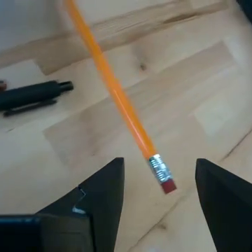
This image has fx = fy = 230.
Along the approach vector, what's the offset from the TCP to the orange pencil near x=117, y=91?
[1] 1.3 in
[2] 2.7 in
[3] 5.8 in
[2]
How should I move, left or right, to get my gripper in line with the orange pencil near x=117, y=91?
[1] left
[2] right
[1]
